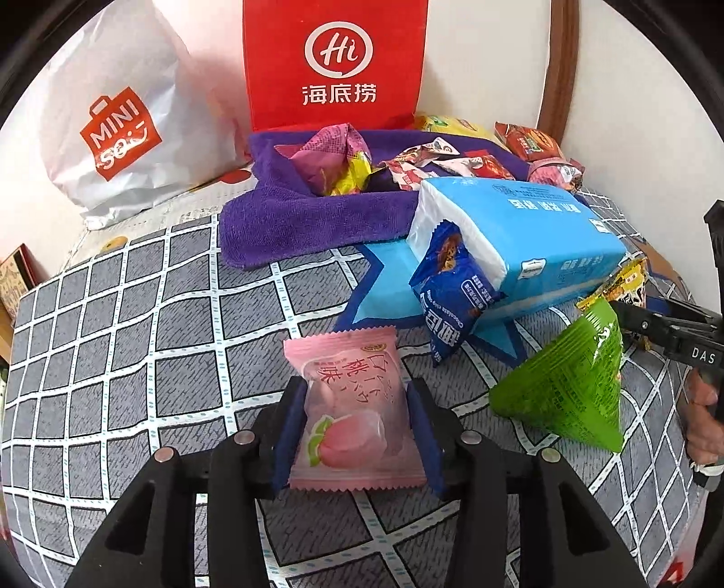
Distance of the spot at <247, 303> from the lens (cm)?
Measured from the camera, the spot at <247, 303> is 15.7 cm away.
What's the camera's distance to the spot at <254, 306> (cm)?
From the viewpoint of this photo, the spot at <254, 306> is 15.6 cm away.
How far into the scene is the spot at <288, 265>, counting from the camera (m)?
The spot at <288, 265> is at a depth of 0.177 m.
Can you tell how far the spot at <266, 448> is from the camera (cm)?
From the lens, the spot at <266, 448> is about 7.2 cm away.
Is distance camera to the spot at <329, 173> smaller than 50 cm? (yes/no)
Yes
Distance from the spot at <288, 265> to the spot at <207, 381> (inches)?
The segment joining the spot at <207, 381> and the spot at <288, 265> has a length of 3.6 in.
